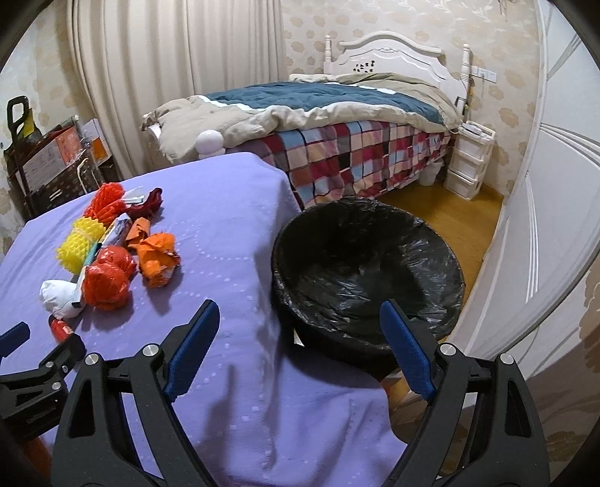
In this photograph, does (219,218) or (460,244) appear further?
(460,244)

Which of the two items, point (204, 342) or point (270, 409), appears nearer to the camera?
point (204, 342)

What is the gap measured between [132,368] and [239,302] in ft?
0.351

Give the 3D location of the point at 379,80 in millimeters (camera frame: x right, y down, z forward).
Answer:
(633, -1292, 1447)

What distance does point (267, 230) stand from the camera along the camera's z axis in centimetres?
25.0

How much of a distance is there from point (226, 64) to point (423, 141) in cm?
182.9

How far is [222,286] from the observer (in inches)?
6.72

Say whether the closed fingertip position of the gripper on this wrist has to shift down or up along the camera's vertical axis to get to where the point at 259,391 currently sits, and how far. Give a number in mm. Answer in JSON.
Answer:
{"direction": "down", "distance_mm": 52}

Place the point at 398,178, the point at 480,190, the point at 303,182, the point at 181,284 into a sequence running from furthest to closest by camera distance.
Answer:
the point at 480,190
the point at 398,178
the point at 303,182
the point at 181,284

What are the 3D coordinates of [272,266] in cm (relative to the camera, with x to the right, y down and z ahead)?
(-3.2, 2.8, 26.2)

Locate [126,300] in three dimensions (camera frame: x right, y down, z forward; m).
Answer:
(-0.157, 0.053, 0.161)

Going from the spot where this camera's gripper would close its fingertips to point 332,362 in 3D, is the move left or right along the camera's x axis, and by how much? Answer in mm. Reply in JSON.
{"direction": "right", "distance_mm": 39}

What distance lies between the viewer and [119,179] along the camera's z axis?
1.450 meters

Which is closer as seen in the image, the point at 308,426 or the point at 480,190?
the point at 308,426

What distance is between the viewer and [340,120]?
647 mm

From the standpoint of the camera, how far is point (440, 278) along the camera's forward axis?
0.284m

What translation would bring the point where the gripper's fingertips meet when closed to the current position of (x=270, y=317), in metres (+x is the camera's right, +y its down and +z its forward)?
(-0.031, 0.040, 0.097)

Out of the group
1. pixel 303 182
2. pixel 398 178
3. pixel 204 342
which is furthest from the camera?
pixel 398 178

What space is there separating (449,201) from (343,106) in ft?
3.988

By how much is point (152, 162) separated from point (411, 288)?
211.2cm

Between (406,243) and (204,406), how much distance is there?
0.370 metres

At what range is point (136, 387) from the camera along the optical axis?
47 millimetres

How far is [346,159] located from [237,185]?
540mm

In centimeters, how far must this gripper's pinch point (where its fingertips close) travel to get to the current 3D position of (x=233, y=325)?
5.4

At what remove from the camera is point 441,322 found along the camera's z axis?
21.8 centimetres

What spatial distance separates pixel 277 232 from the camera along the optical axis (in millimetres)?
304

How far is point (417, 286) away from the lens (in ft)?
0.974
